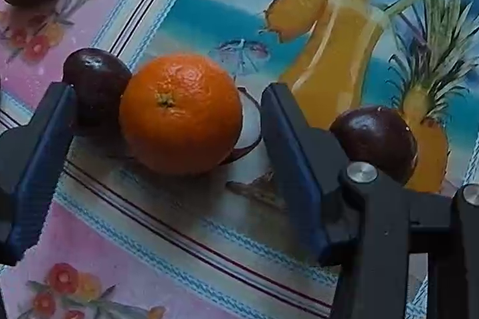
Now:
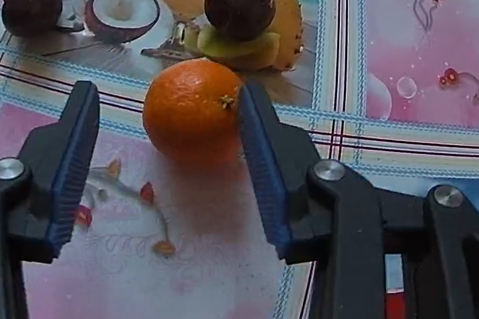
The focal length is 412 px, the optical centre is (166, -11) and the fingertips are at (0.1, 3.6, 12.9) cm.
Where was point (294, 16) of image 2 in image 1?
[437, 168]
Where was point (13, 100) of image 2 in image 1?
[63, 200]
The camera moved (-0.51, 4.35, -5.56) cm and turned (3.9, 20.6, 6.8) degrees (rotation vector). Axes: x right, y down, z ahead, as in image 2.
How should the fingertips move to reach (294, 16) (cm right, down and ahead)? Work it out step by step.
Match in image 1: (437, 168)
Lens distortion: too large to triangulate
Estimated depth ≈ 17.5 cm
Right of the camera ≈ 5.7 cm
Down from the camera ≈ 1.2 cm
Offset = (right, down, depth) - fingertips = (5.7, 1.2, 17.5) - (0.1, 3.6, 12.9) = (5.6, -2.4, 4.6) cm
Is that point where the fingertips would close? no
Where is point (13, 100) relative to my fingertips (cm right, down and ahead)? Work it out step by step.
Match in image 1: (63, 200)
Lens distortion: too large to triangulate
Estimated depth ≈ 16.0 cm
Right of the camera ≈ -6.4 cm
Down from the camera ≈ 4.6 cm
Offset = (right, down, depth) - fingertips = (-6.4, 4.6, 16.0) - (0.1, 3.6, 12.9) = (-6.5, 1.0, 3.1) cm
Is that point where the fingertips would close? no
